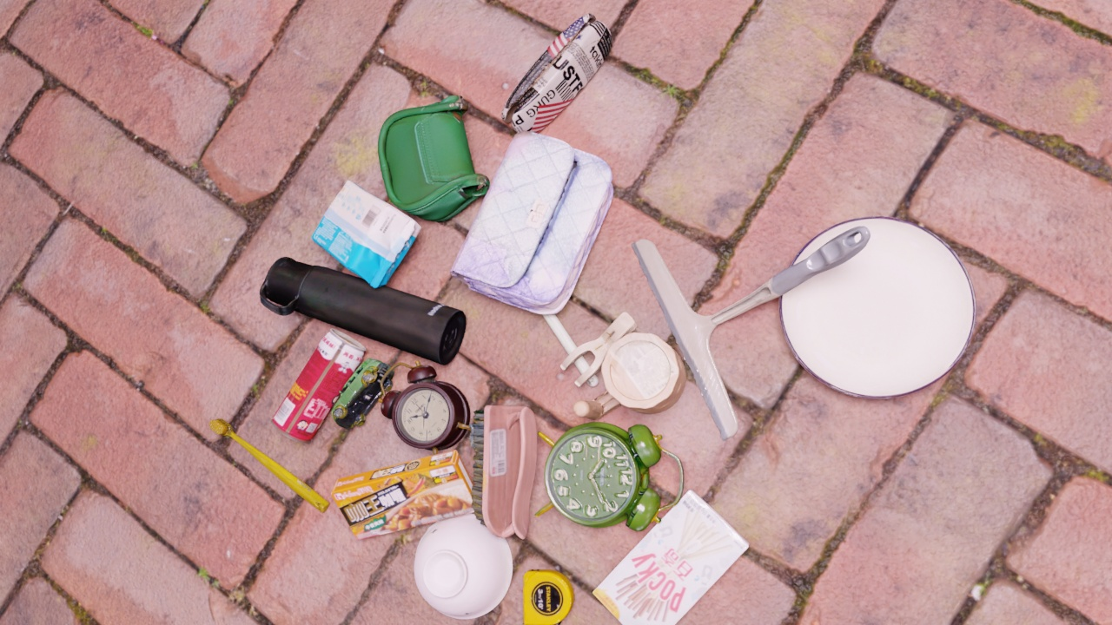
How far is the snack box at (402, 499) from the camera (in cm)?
90.8
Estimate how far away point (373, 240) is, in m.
0.917
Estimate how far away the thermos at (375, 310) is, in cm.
94.5
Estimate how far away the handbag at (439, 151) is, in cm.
94.8
